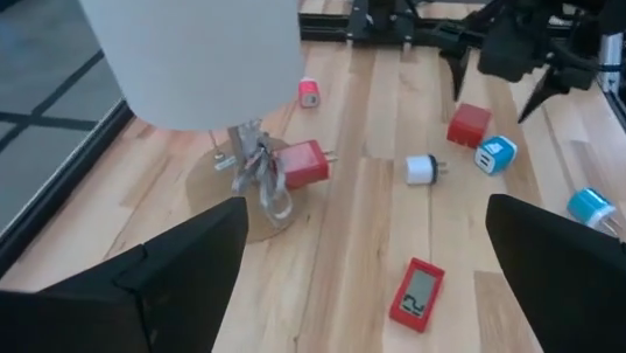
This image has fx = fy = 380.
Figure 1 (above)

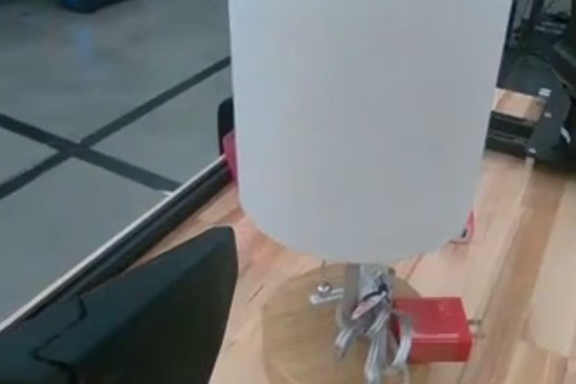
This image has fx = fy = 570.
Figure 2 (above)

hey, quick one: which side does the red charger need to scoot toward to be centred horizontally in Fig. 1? left
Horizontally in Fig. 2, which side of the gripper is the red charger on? right
